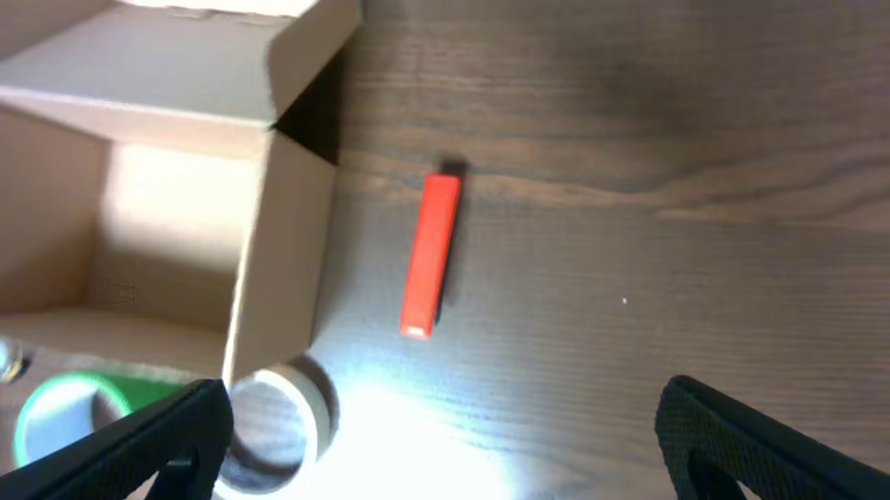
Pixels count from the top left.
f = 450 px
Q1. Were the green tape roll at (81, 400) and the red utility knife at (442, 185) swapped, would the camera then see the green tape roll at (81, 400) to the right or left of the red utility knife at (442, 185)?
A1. right

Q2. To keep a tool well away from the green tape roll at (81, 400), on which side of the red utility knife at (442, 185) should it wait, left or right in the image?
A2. right

